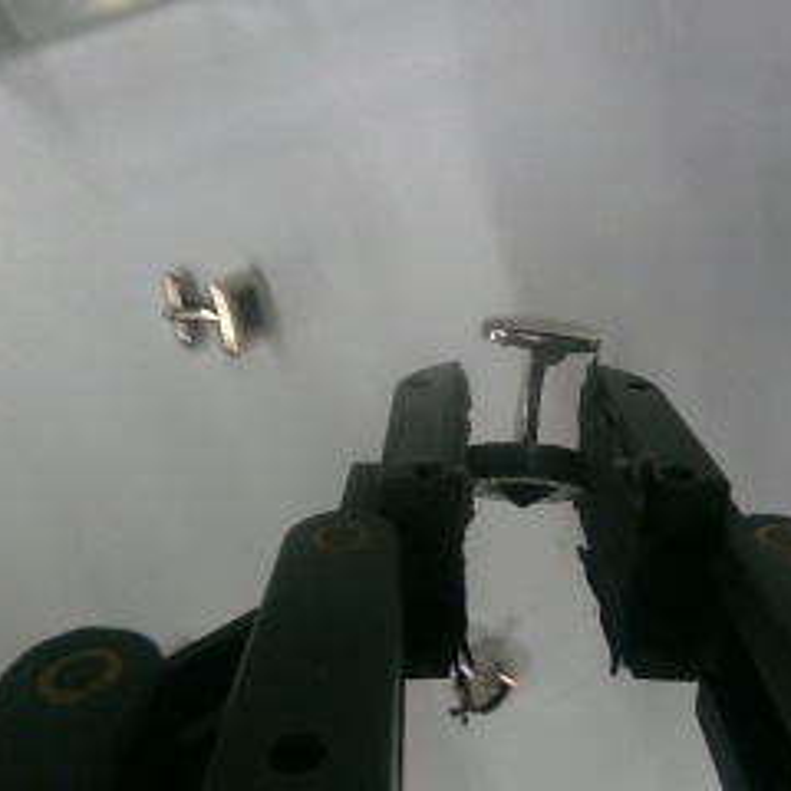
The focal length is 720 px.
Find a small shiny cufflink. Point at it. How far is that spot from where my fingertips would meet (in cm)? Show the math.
Where the fingertips would meet: pixel (507, 436), depth ≈ 11.2 cm
Small shiny cufflink: pixel (225, 304), depth ≈ 15.9 cm
Forward = object depth - fingertip depth = 15.9 - 11.2 = 4.7 cm
Right of the fingertips ≈ -5.9 cm
Down from the fingertips ≈ -2.7 cm
Straight-line distance = √(forward² + right² + down²) = √(4.7² + (-5.9)² + (-2.7)²) = 8.0 cm
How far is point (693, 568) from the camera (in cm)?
7.6
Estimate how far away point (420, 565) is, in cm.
7.8
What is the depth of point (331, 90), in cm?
14.9
